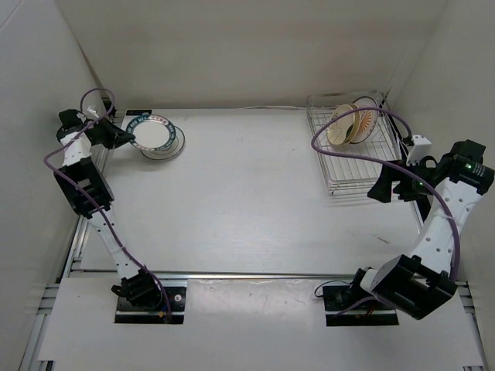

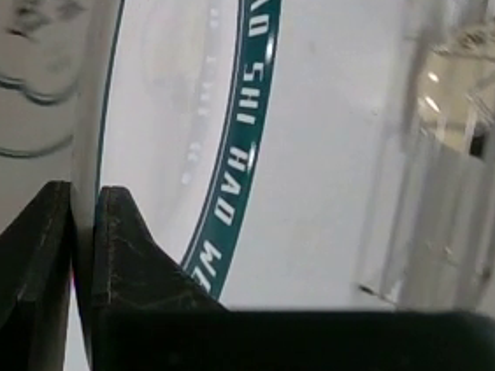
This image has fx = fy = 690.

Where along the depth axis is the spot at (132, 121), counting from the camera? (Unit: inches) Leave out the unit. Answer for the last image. 8.2
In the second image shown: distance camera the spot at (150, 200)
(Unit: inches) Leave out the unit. 8.8
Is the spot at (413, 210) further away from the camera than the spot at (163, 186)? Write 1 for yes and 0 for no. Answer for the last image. 1
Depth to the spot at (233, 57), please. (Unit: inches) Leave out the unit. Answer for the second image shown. 10.4
